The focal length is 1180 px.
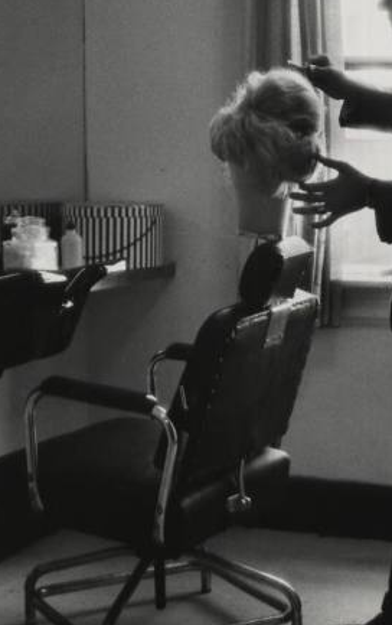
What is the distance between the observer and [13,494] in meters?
3.43

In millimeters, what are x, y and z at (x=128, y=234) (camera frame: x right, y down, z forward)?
(-203, -236, 3573)

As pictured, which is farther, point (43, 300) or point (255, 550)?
point (255, 550)

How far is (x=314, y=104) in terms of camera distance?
2.99 m

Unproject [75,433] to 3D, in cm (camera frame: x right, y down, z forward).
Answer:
(-30, 30, 292)

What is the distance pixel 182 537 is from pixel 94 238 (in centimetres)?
120

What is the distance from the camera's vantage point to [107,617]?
2709mm

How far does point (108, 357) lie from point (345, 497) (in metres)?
0.85

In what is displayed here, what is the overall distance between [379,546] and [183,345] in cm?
93

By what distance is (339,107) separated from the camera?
3.50m

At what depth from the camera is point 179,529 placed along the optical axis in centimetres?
264

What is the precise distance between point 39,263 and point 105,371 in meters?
0.58

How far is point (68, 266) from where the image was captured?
3.50m

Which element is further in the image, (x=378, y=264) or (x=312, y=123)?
(x=378, y=264)

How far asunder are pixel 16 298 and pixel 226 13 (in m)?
1.27

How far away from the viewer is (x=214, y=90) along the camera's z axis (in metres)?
3.63

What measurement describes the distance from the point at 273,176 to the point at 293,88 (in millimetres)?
261

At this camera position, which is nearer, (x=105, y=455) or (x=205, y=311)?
(x=105, y=455)

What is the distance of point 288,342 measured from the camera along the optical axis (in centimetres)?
284

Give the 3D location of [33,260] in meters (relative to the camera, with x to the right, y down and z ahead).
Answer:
(-0.45, -0.14, 3.25)

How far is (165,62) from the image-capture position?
11.9ft
